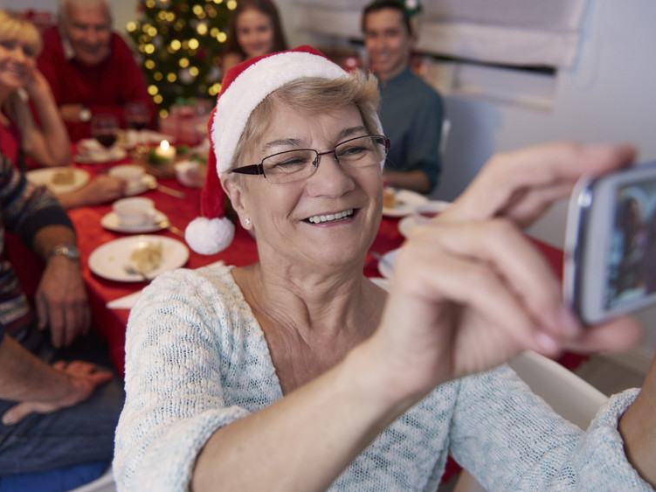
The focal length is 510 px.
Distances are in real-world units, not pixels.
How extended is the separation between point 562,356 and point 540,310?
111cm

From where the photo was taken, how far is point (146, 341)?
29.8 inches

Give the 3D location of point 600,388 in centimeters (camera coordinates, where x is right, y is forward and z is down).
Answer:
(140, 265, 73)

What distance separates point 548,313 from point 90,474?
4.39ft

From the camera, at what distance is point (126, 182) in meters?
2.17

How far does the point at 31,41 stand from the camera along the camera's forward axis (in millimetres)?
2540

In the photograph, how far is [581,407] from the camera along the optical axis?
1.02 meters

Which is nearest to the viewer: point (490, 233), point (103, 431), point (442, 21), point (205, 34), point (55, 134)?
point (490, 233)

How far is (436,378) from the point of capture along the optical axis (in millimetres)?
492

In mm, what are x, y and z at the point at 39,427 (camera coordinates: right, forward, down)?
(-755, 1337, 476)

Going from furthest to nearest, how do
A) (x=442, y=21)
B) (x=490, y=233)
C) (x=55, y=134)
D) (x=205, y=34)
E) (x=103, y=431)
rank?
(x=205, y=34), (x=442, y=21), (x=55, y=134), (x=103, y=431), (x=490, y=233)

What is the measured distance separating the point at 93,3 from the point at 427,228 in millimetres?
3704

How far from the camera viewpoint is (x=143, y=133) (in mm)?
3154

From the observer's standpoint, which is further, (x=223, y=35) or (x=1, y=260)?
(x=223, y=35)

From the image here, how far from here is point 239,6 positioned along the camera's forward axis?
3.49 m

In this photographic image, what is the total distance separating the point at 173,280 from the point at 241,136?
30 cm

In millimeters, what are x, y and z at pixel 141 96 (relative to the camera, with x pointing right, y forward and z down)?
(-1406, 3847, -1123)

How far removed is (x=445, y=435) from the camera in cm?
107

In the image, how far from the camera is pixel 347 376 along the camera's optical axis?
19.8 inches

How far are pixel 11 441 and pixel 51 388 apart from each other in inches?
6.8

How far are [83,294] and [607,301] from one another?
1.54 m

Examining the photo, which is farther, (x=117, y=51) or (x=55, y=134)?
(x=117, y=51)

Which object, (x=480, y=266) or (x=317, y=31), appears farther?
(x=317, y=31)
